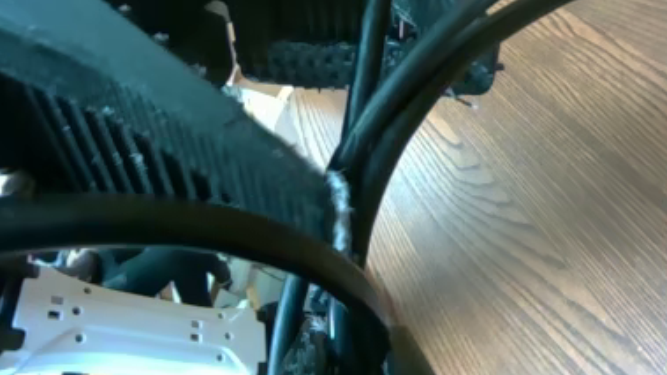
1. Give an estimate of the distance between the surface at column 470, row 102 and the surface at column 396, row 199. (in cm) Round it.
about 15 centimeters
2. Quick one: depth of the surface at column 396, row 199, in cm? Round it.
about 66 centimeters
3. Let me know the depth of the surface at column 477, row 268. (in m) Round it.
about 0.52 meters
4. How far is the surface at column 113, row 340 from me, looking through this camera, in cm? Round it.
about 42 centimeters
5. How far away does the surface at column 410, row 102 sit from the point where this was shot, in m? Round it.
about 0.09 meters
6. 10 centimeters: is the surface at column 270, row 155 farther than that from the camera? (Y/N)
N
